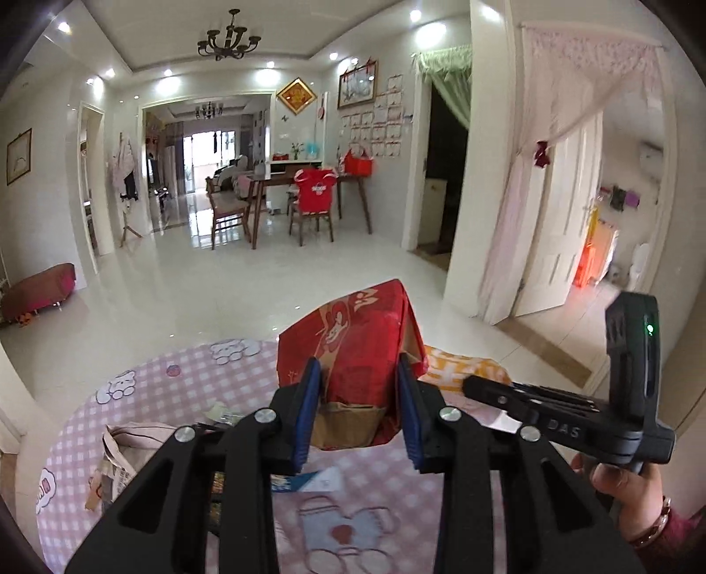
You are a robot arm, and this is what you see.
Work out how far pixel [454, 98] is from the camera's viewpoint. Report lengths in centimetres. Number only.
175
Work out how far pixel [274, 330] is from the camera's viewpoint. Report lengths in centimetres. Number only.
154
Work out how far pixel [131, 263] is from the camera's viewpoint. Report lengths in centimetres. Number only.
226
